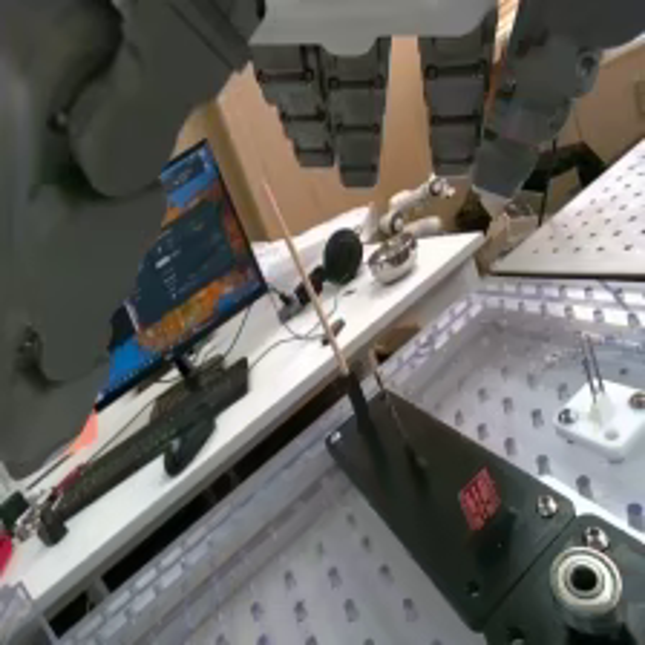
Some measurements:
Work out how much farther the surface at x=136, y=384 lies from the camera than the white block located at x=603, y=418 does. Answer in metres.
~0.744 metres

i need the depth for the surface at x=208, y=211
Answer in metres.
~0.974 metres

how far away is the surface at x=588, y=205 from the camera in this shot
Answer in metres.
~0.466 metres

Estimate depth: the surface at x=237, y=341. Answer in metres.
~1.141 metres

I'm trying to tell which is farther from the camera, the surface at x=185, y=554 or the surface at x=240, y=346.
the surface at x=240, y=346

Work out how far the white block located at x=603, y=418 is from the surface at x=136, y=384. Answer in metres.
~0.968 metres

